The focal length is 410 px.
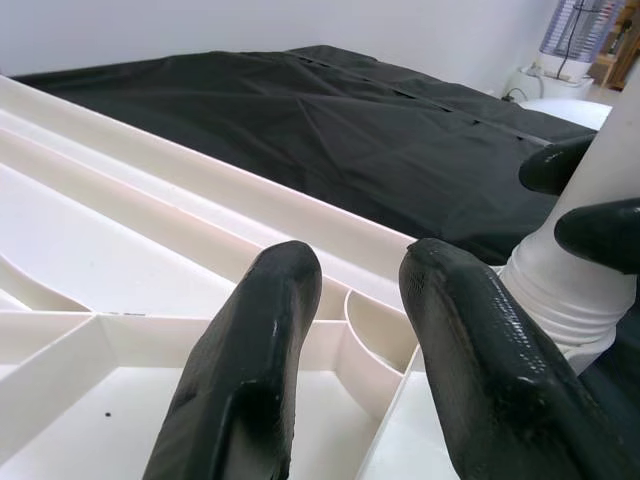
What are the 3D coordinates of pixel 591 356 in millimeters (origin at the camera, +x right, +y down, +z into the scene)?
(145, 64, 219)

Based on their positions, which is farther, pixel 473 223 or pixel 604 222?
pixel 473 223

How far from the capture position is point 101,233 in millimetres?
247

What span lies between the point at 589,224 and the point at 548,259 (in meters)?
0.04

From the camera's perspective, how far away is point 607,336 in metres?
0.21

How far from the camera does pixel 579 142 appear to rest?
0.21 meters

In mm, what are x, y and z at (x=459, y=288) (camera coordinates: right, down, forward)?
(24, 9, 71)

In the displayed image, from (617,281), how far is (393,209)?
0.18 metres

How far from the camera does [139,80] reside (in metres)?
0.48

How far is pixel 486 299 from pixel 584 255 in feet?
0.41

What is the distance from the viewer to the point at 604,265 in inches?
6.35

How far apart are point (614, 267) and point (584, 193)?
3.7cm

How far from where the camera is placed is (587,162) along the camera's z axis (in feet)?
0.60

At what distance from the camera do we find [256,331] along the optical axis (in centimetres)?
6.3

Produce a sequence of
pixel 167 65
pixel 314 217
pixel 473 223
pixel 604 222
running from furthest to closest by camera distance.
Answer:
pixel 167 65 > pixel 473 223 > pixel 314 217 > pixel 604 222

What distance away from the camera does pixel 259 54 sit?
2.225ft

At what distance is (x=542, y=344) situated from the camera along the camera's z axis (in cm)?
6.1

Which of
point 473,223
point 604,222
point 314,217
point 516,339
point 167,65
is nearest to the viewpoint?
point 516,339

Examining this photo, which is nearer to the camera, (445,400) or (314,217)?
(445,400)

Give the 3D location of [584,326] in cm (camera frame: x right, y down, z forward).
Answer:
(12.8, 4.3, 19.9)

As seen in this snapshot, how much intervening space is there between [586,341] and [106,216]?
0.945ft

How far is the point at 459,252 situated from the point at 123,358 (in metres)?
0.15
